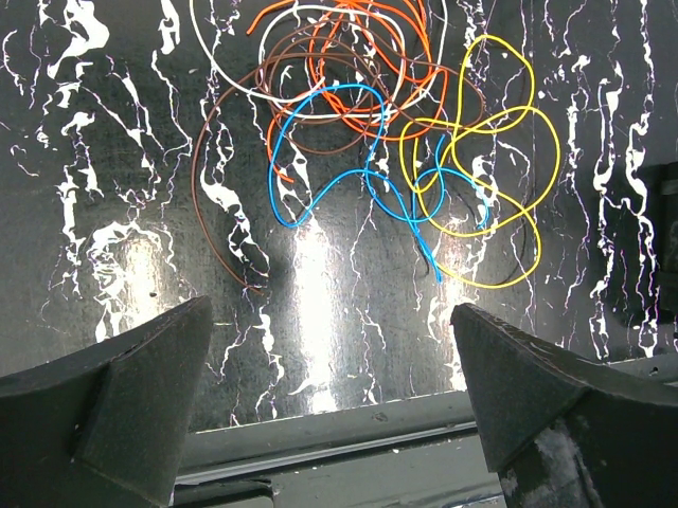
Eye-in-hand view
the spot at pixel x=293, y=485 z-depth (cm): 33
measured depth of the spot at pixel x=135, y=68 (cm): 28
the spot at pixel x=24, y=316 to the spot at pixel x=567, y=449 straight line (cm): 32
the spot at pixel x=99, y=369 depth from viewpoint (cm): 8
